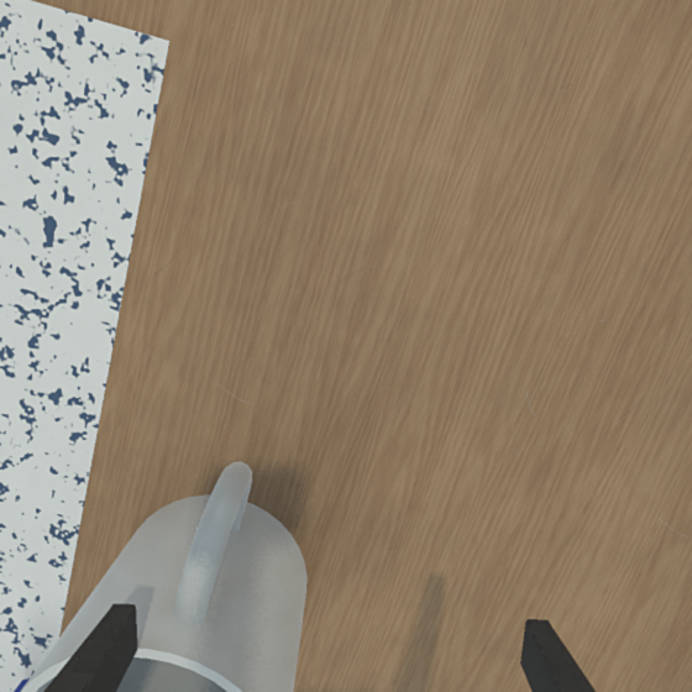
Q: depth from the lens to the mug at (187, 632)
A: roughly 15.5 centimetres
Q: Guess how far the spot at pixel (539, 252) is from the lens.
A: roughly 20.7 centimetres
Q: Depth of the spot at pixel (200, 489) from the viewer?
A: roughly 23.0 centimetres
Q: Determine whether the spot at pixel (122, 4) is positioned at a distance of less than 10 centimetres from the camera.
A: no
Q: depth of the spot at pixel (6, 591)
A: roughly 24.2 centimetres
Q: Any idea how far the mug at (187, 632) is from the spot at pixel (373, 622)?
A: roughly 11.4 centimetres
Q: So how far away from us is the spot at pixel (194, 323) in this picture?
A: roughly 21.5 centimetres
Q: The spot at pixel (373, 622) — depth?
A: roughly 24.3 centimetres
